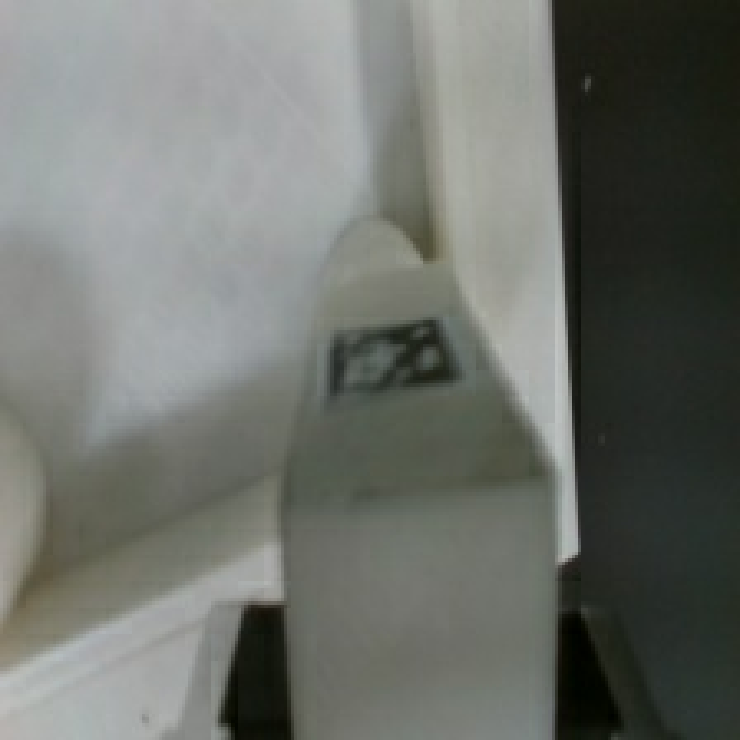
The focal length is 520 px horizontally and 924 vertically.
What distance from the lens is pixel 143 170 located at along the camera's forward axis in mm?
140

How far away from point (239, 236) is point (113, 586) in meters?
0.06

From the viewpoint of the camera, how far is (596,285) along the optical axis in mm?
163

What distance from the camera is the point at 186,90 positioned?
138 mm

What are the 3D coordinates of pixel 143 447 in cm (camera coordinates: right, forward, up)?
(-6.7, 15.2, -1.4)

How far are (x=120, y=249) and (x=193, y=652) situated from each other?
64 millimetres

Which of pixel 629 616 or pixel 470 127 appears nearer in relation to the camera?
pixel 470 127

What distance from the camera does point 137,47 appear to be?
0.14m

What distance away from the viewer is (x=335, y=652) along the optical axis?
0.203ft

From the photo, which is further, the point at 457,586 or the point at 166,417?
the point at 166,417

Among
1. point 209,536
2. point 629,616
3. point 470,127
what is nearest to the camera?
point 470,127

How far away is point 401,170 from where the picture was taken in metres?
0.15

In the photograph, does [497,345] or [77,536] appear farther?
[77,536]

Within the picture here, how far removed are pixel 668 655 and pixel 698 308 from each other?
0.239ft

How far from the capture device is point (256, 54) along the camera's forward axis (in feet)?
0.45

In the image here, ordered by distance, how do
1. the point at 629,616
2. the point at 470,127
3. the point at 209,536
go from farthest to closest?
the point at 629,616 → the point at 209,536 → the point at 470,127

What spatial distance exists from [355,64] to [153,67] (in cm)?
5.2

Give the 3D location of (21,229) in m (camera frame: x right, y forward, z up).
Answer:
(-0.094, 0.139, 0.020)

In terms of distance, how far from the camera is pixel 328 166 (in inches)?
5.71

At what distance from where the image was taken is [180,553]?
142mm

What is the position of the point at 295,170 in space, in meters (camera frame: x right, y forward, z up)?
(-0.022, 0.144, 0.030)

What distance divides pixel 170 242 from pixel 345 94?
0.05 meters

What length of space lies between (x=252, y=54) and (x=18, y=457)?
3.42 inches
